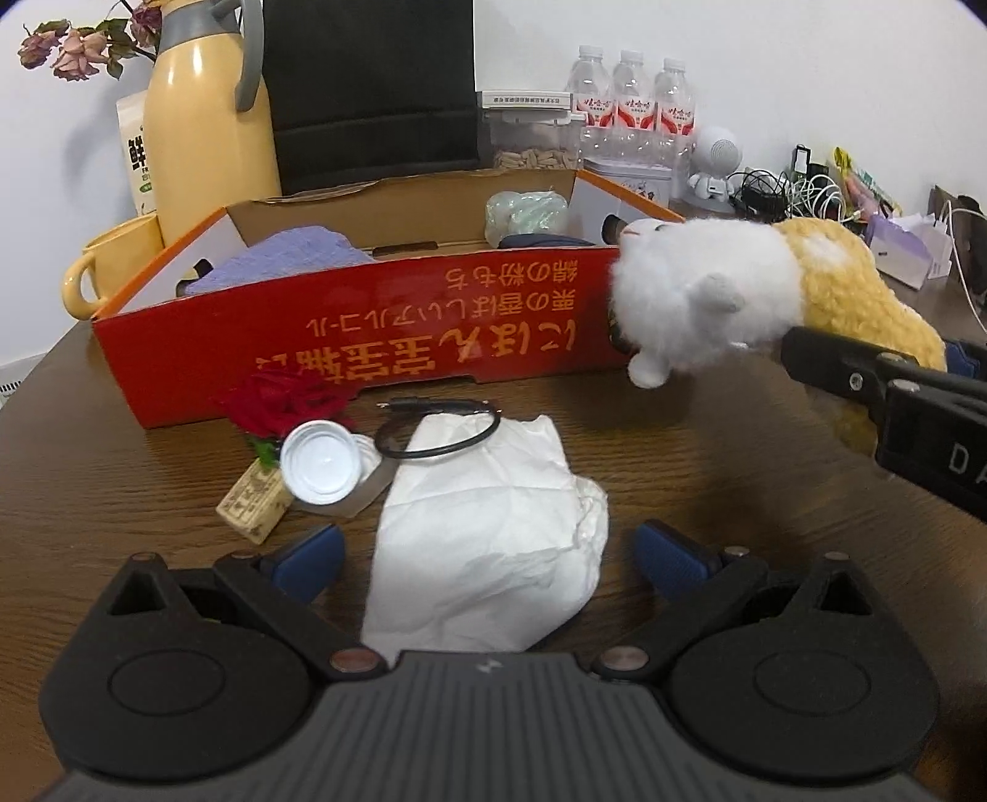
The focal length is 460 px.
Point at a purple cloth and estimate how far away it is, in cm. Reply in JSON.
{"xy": [284, 260], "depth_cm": 26.7}
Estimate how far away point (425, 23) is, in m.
0.377
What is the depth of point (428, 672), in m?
0.057
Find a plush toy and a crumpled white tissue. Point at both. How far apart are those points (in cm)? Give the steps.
Plush toy: pixel (728, 297), depth ≈ 12.0 cm
Crumpled white tissue: pixel (488, 531), depth ≈ 14.0 cm
Offset in the image plane ≈ 10.0 cm
Depth offset = 14.0 - 12.0 = 2.0 cm
Distance = sqrt(offset in the image plane^2 + depth offset^2) = sqrt(10.0^2 + 2.0^2) = 10.2 cm
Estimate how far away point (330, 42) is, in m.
0.381
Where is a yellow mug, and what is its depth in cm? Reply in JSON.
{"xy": [115, 266], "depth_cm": 33.1}
